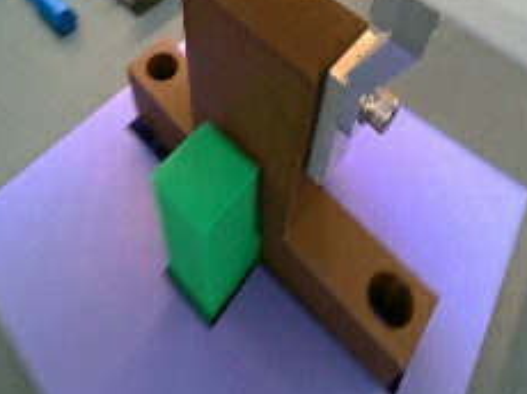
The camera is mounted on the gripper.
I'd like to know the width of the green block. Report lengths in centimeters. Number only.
4.0
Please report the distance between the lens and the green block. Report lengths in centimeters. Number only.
13.5
